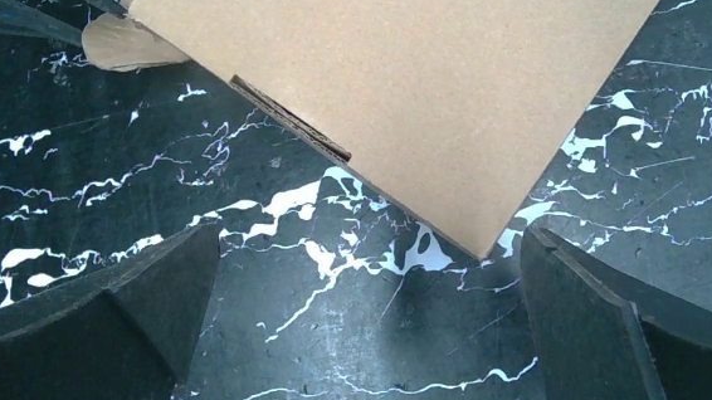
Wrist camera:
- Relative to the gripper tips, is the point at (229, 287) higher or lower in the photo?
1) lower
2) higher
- 1
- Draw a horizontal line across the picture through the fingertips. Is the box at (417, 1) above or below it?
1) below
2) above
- 2
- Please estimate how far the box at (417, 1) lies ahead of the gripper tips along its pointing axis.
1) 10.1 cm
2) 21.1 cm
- 1
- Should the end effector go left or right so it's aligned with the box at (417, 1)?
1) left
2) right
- 2
